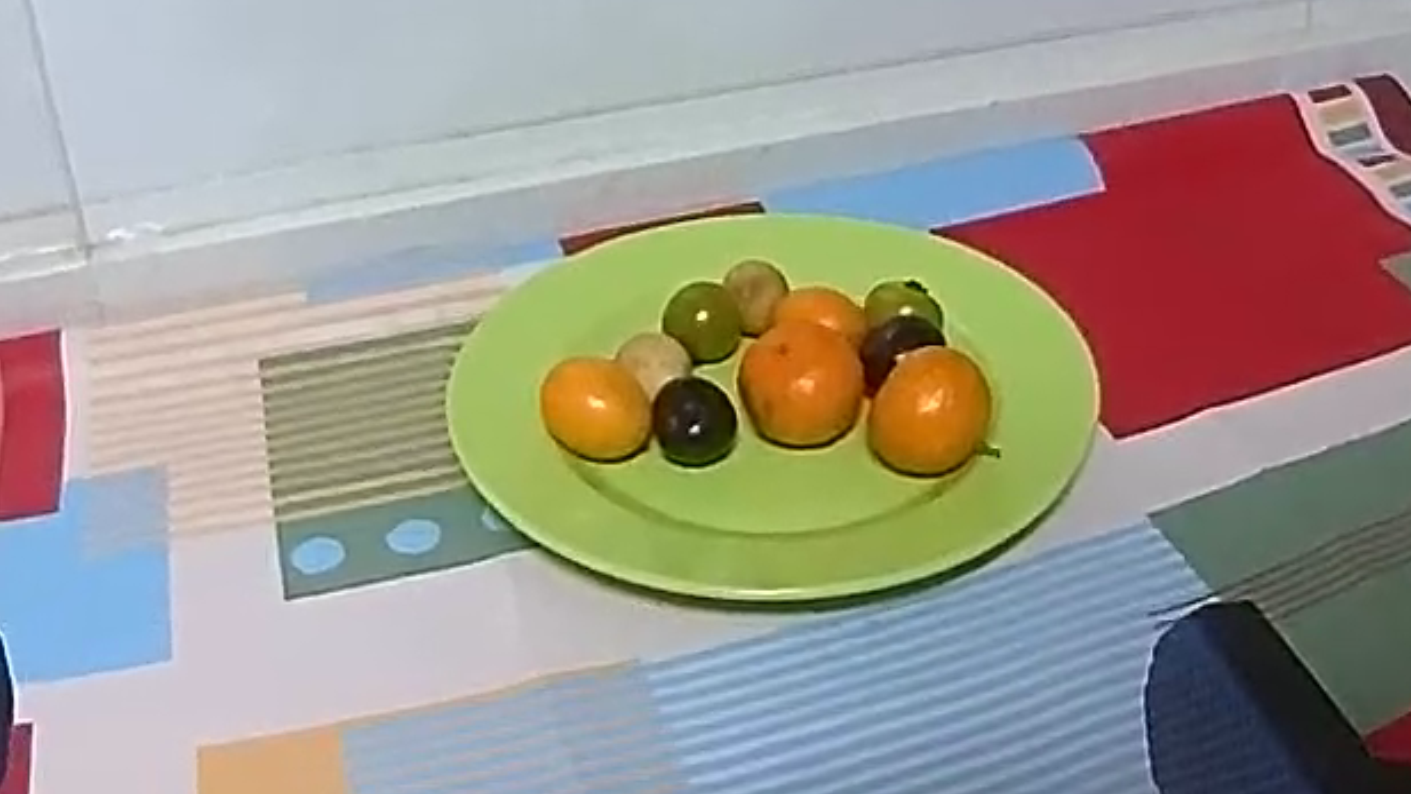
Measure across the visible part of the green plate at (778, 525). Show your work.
Actual size ≈ 21.7 cm
Opposite edges: (447, 407), (1096, 407)
Size in pixels = 1096 − 447 = 649 px
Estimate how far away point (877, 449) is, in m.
0.43
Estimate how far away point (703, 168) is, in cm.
58.0
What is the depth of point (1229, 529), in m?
0.40
